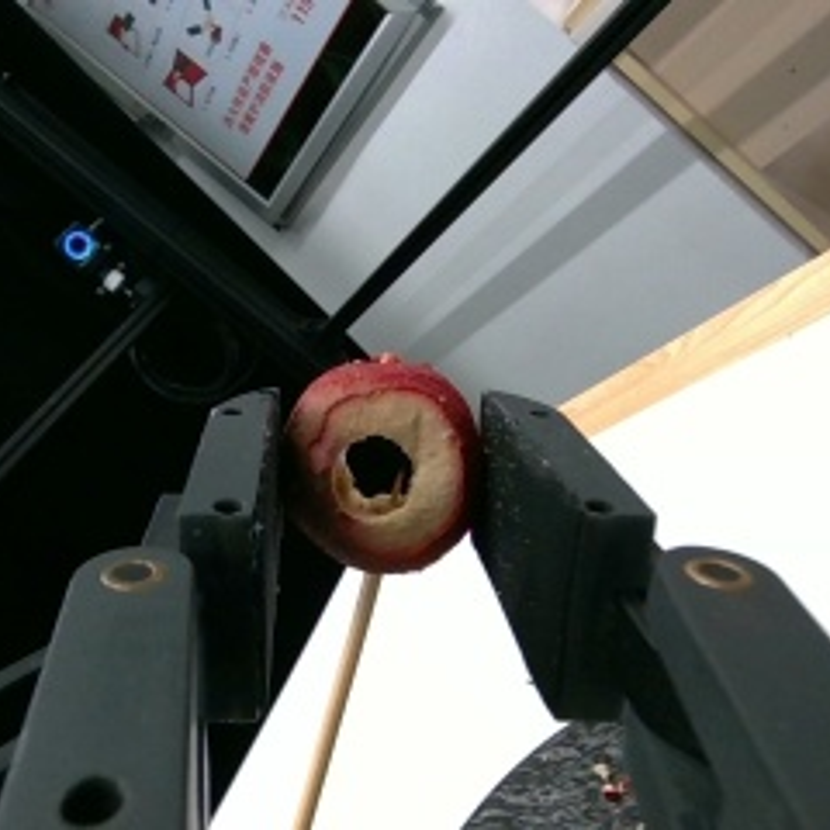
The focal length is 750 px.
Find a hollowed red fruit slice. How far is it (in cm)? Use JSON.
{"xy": [402, 520], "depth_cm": 10.7}
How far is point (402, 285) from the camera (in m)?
1.774
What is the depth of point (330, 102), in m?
1.536
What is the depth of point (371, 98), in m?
1.500
